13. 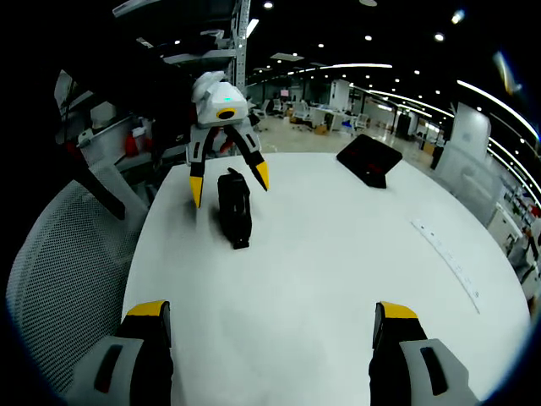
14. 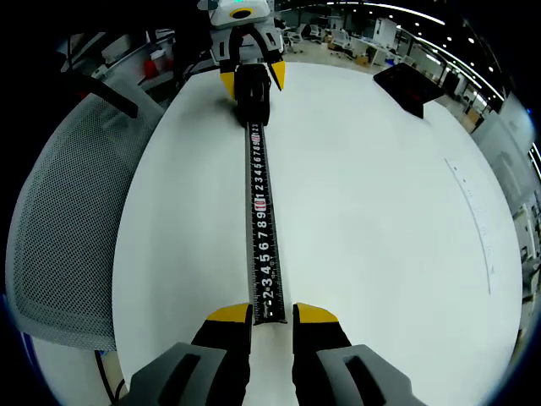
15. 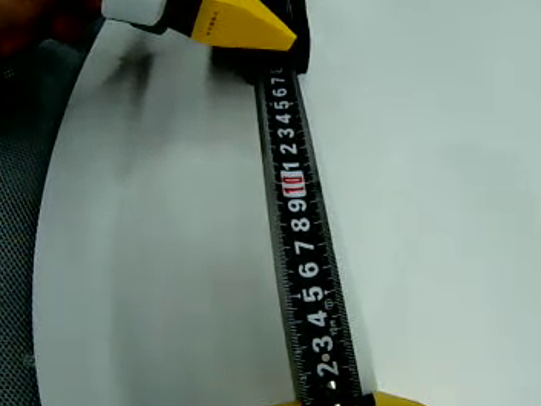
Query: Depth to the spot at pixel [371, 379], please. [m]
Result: 0.115 m.
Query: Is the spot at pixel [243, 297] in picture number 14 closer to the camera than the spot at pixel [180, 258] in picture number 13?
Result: Yes.
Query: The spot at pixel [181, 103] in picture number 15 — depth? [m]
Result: 0.201 m.
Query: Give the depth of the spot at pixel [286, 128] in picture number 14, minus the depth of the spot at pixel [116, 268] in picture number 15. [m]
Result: 0.067 m.
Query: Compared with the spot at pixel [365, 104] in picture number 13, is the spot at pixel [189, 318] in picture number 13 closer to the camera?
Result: Yes.
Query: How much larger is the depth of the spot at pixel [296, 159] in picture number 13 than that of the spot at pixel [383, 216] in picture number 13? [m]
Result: 0.213 m.
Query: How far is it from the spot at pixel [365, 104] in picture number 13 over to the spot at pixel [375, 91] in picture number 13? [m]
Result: 0.676 m.
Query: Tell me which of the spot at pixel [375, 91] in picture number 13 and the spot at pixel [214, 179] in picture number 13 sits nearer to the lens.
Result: The spot at pixel [214, 179] in picture number 13.
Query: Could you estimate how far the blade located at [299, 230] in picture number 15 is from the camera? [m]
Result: 0.124 m.
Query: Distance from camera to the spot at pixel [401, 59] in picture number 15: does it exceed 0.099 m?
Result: Yes.
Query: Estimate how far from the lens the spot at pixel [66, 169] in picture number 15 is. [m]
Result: 0.209 m.
